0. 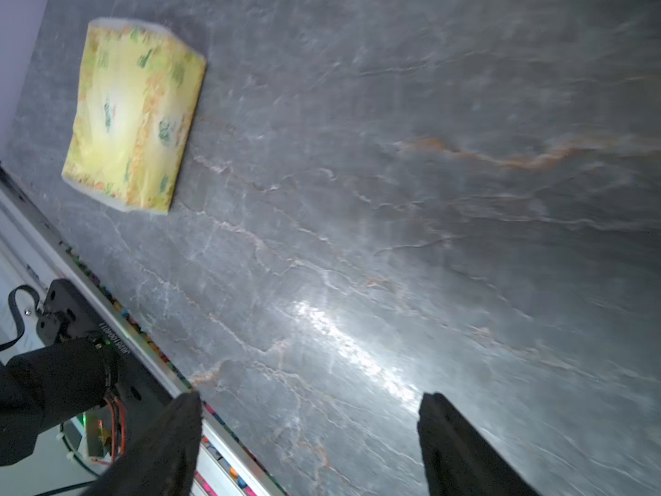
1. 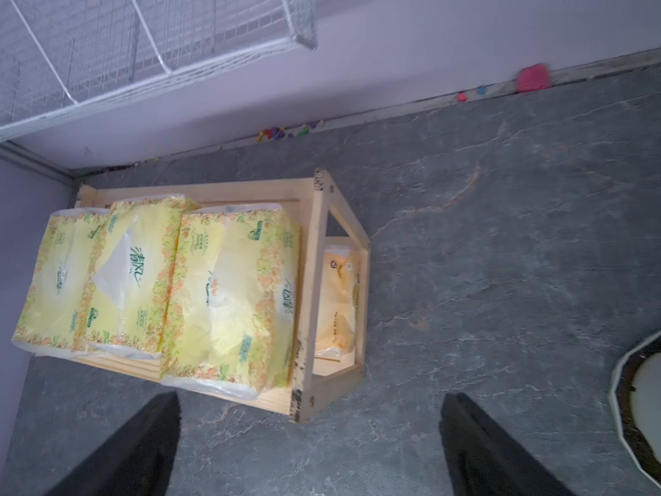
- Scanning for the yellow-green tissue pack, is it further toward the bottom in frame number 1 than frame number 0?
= yes
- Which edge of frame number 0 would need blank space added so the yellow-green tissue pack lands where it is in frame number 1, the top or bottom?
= top
